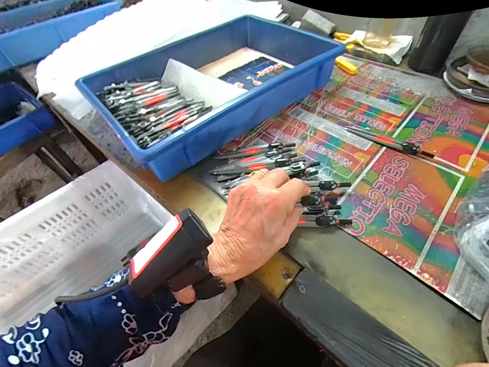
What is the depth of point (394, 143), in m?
0.36
